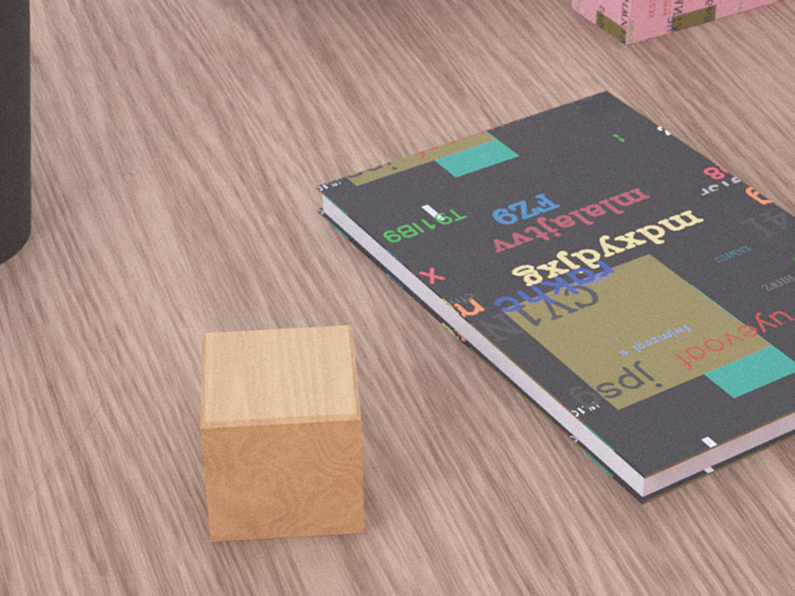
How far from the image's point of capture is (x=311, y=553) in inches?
21.66

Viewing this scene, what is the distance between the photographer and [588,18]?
32.36 inches

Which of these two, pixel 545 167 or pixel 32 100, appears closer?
pixel 545 167

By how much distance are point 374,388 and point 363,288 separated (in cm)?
5.7

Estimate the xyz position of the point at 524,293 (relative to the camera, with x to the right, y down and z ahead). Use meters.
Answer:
(0.042, -0.001, 0.636)

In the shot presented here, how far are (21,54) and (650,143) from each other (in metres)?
0.234

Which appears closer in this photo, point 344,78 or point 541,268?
point 541,268

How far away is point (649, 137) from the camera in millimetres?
719

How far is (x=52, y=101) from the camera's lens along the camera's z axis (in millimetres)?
771

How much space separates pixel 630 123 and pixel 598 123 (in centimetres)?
1.2

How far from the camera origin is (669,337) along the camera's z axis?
0.615 metres

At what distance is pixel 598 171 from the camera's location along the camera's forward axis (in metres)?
0.700

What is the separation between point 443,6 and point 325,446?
1.137ft

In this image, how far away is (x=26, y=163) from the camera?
667 mm

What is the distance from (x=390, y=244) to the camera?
66.2 centimetres

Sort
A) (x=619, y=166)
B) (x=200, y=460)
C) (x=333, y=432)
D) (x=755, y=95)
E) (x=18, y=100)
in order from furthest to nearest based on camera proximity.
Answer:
(x=755, y=95) → (x=619, y=166) → (x=18, y=100) → (x=200, y=460) → (x=333, y=432)

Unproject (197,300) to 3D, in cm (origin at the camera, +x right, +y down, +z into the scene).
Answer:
(-6.8, 0.1, 65.5)
